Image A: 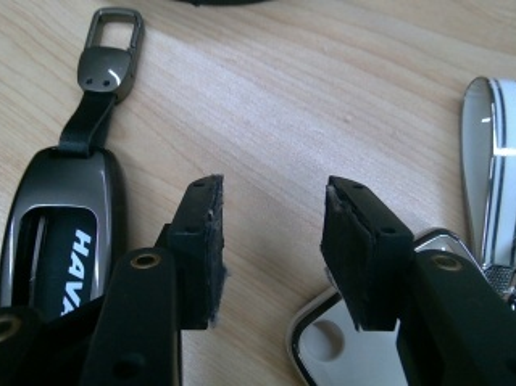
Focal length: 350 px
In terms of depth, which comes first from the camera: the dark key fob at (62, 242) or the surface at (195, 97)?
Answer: the dark key fob at (62, 242)
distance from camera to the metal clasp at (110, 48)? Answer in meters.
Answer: 0.14m
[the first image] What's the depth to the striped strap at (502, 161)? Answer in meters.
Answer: 0.12m
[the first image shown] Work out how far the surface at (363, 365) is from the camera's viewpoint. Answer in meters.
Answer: 0.12m
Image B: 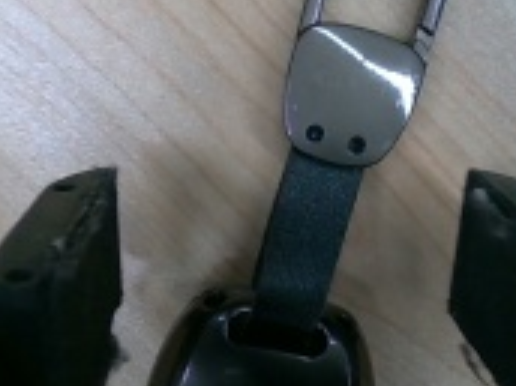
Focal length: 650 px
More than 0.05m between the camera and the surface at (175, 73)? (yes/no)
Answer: yes
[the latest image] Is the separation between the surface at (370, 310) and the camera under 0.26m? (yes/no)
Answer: yes
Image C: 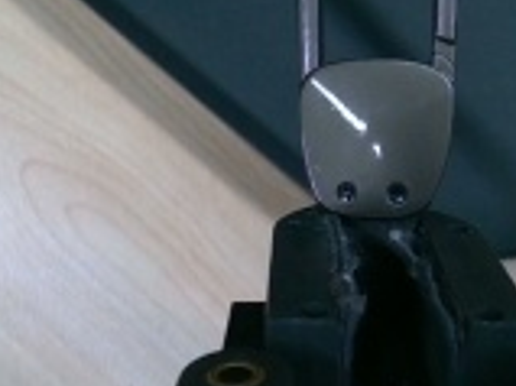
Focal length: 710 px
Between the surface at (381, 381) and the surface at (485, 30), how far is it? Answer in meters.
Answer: 0.18m
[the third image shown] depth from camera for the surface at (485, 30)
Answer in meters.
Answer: 0.24m
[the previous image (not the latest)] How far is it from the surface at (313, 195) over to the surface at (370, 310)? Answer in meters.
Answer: 0.03m
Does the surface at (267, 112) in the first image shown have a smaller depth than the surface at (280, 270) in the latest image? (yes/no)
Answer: no
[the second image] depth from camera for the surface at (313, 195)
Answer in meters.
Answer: 0.10m
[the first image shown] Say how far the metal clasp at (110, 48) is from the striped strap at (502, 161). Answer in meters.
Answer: 0.15m
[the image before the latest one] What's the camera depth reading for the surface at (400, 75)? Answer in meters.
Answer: 0.10m
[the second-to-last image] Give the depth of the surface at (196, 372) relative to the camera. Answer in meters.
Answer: 0.10m
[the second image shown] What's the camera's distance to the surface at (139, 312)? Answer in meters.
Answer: 0.12m
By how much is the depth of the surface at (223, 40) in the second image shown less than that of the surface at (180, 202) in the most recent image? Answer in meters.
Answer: 0.14m
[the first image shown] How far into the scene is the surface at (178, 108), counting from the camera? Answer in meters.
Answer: 0.14m
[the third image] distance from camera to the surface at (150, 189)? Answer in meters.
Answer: 0.25m
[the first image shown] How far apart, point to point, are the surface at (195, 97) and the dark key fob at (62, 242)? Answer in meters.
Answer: 0.07m
